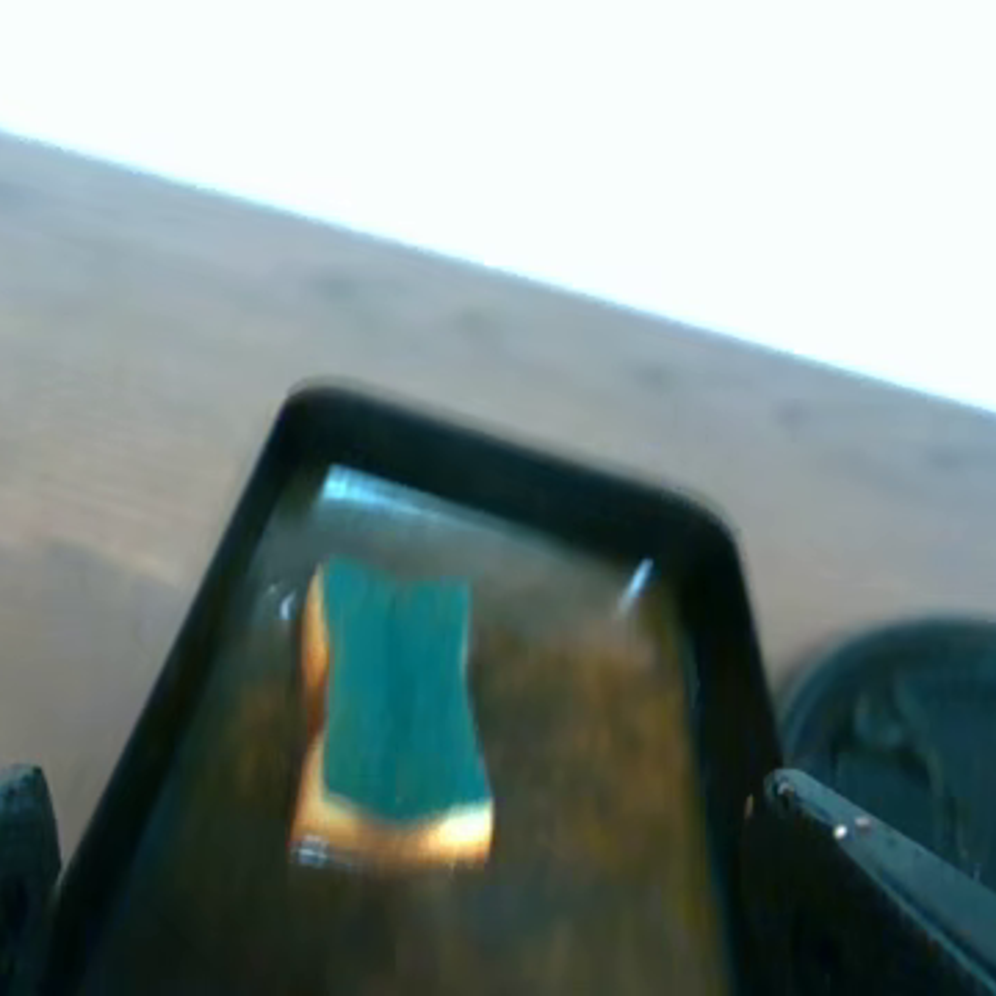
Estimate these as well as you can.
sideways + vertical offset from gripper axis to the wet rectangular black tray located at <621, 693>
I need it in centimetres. Right: 8.0 cm, down: 13.6 cm
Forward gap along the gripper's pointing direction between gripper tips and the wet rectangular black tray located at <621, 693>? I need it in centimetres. About 19.3 cm
